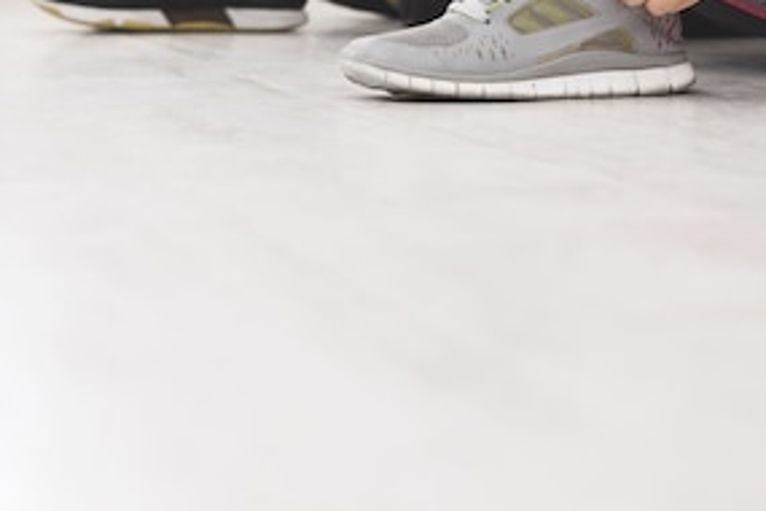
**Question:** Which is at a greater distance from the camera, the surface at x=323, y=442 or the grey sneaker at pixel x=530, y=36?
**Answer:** grey sneaker at pixel x=530, y=36

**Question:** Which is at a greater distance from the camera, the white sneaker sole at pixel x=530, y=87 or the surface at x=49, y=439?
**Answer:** white sneaker sole at pixel x=530, y=87

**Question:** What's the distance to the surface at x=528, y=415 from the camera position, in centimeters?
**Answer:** 160

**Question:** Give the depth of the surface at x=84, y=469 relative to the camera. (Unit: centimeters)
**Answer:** 154

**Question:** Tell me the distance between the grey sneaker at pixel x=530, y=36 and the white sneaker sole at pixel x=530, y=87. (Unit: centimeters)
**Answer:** 4

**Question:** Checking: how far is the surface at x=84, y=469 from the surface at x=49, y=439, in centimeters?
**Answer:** 4

